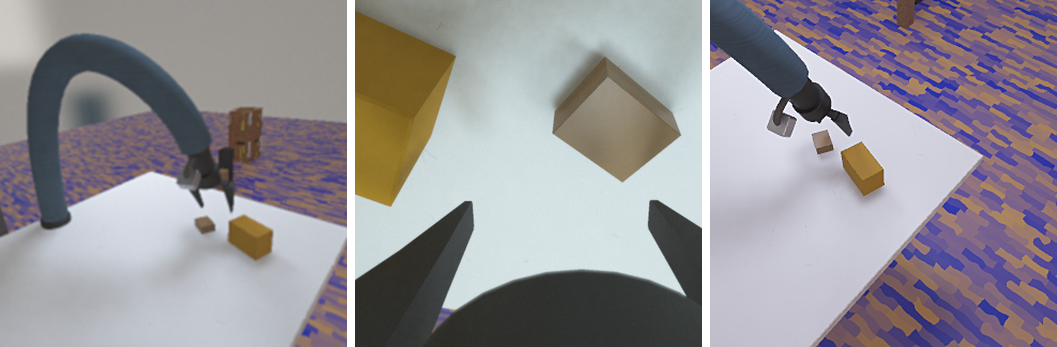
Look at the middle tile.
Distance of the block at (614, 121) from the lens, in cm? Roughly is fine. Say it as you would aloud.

eighteen centimetres

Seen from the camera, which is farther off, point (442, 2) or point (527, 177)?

point (527, 177)

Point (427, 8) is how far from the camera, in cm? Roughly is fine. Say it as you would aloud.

eighteen centimetres

